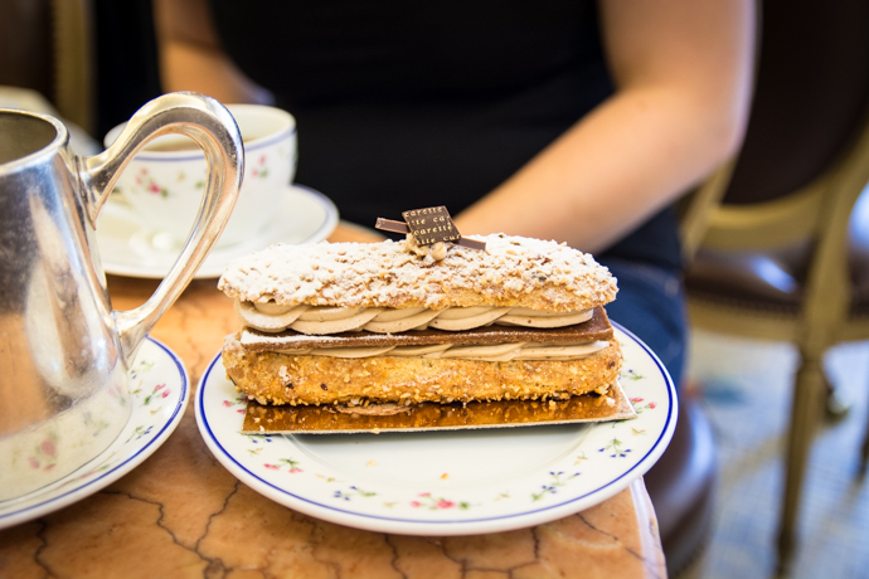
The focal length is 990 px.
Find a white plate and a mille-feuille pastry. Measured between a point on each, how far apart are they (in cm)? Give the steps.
White plate: at (445, 462), depth ≈ 32.2 cm
Mille-feuille pastry: at (420, 321), depth ≈ 34.1 cm
Difference across the image ≈ 4.6 cm
Depth difference = 34.1 − 32.2 = 1.9 cm
Total distance = √(difference across the image² + depth difference²) = √(4.6² + 1.9²) = 5.0 cm
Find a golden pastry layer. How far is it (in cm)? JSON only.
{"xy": [412, 379], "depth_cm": 34.5}
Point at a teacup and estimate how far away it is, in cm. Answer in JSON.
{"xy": [185, 173], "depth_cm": 46.2}
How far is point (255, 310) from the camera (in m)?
0.346
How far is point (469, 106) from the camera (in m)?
0.588
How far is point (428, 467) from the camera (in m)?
0.320
